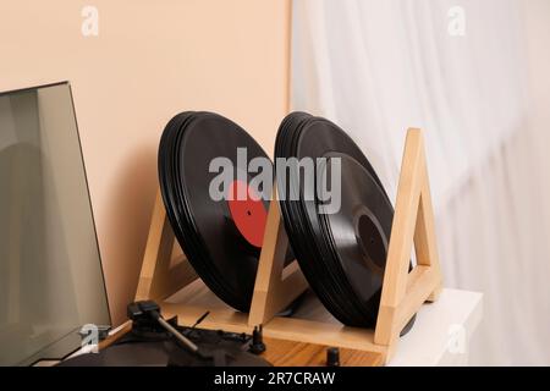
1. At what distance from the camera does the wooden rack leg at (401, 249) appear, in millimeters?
1731 millimeters, roughly.
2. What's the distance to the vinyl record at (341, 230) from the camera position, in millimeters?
Maybe 1762 millimeters.
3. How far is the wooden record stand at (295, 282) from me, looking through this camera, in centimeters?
189.4 centimeters.
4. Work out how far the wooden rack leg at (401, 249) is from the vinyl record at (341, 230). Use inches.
I get 3.4 inches.
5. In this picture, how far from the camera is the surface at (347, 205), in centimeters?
181.8 centimeters or so.
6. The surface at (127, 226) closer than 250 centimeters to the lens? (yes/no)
yes
